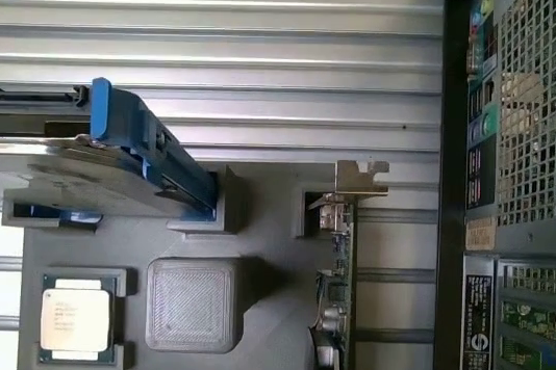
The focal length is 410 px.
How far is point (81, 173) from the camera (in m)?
0.14
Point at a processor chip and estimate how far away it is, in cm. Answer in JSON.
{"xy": [74, 313], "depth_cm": 24.9}
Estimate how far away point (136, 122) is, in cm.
11.7
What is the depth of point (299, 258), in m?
0.26
